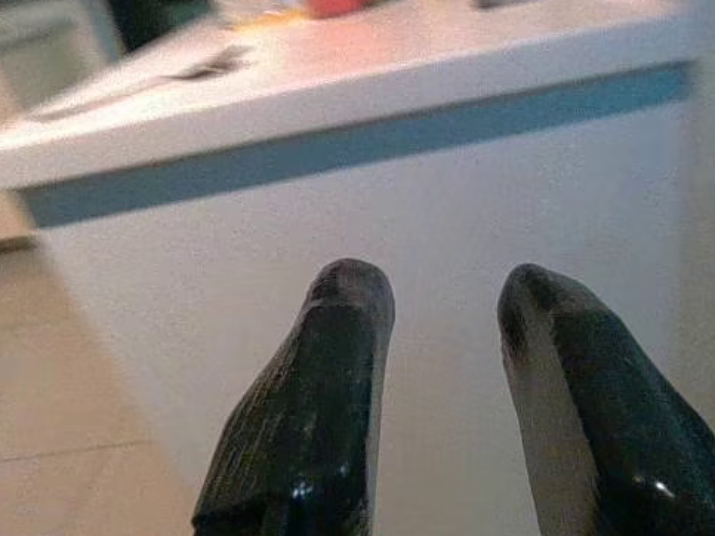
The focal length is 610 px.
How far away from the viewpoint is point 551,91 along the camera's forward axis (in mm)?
419

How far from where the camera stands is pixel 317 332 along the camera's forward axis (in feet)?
0.244

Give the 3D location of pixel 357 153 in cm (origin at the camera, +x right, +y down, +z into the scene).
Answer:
(0.0, -8.6, 45.0)

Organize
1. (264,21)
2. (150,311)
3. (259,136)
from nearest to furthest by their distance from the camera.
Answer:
(259,136) < (150,311) < (264,21)

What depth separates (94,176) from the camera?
46.4 cm

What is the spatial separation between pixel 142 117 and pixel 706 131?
0.416 meters

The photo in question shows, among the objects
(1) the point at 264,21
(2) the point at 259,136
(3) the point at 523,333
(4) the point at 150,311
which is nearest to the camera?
(3) the point at 523,333

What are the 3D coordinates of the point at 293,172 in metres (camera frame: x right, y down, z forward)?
(-0.048, -0.073, 0.460)

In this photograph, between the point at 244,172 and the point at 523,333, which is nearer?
the point at 523,333

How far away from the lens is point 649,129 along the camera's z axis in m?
0.433

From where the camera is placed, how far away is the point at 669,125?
43.0 centimetres

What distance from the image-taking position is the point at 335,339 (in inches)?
2.88

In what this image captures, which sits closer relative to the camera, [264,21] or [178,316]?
[178,316]

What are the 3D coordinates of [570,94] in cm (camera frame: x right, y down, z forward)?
(15.3, -12.5, 42.0)

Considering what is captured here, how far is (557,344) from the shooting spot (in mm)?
72

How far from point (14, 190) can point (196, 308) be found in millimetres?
165

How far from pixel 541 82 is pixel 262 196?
0.223m

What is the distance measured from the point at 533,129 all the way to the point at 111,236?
34.0cm

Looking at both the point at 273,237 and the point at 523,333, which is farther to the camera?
the point at 273,237

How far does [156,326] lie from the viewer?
1.795 ft

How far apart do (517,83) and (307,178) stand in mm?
169

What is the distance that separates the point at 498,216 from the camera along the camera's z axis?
47.7 cm

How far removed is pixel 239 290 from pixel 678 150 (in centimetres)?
36.9
